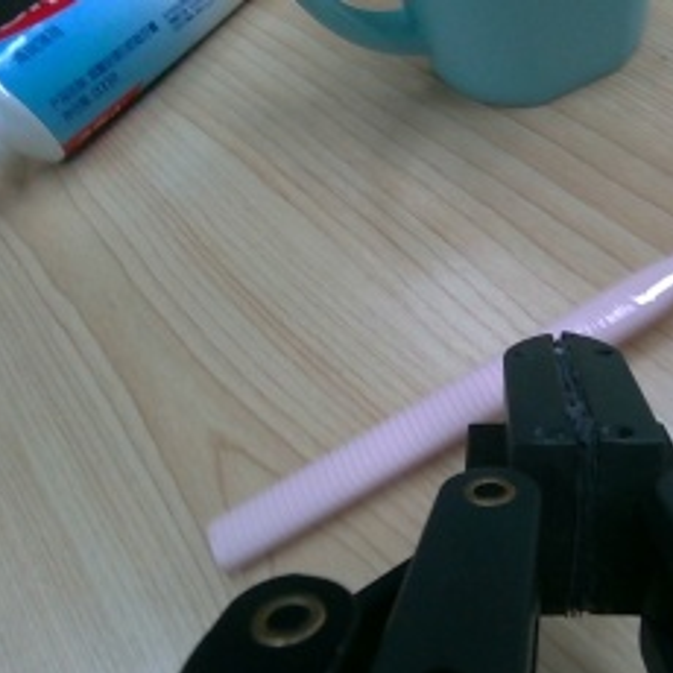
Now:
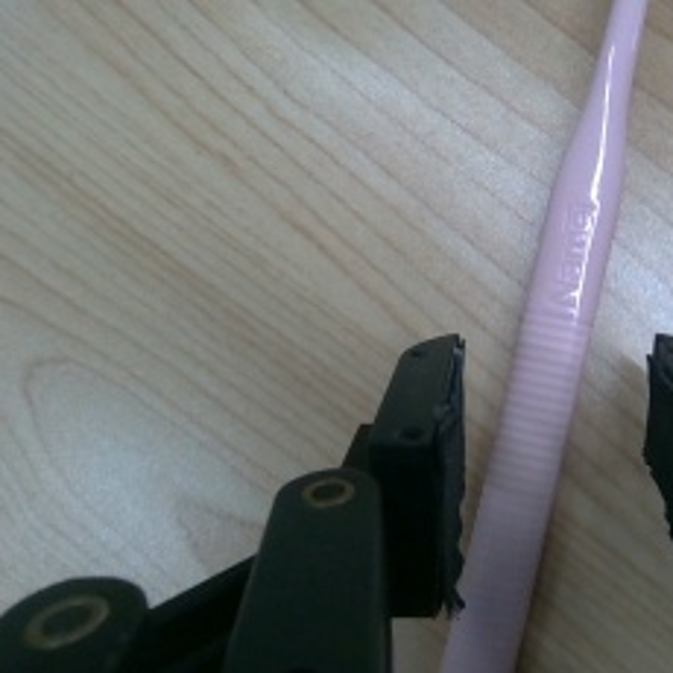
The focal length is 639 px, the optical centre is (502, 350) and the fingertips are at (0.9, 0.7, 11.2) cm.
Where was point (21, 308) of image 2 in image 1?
[280, 477]
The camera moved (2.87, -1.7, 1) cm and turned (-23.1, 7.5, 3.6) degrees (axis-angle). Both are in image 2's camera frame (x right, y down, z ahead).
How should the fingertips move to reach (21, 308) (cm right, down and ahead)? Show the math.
Same point in image 1: (280, 477)
Lens distortion: small
With the camera's turn undone = (280, 477) rotated by (23.1, -7.5, -3.6) degrees = (182, 233)
Shift in x = 182 - 21 = 161 px
Pixels from centre = 182 - 502 = -320 px
Depth = (focal length × move right - pixels from centre × move ahead) / shift = (639 × 2.87 - (-320) × 1) / 161 = (1833.93 - (-320)) / 161 = 2153.93 / 161 = 13.4 cm
Right of the camera = (x - centre x) × depth / focal length = (21 - 502) × 13.4 / 639 = -10.1 cm
Down from the camera = (y - centre y) × depth / focal length = (308 - 350) × 13.4 / 639 = -0.9 cm
From the fingertips = (right, down, depth) - fingertips = (-10.1, -0.9, 13.4) - (0.9, 0.7, 11.2) = (-11.0, -1.6, 2.2) cm
Would closing now pinch that exact spot? no
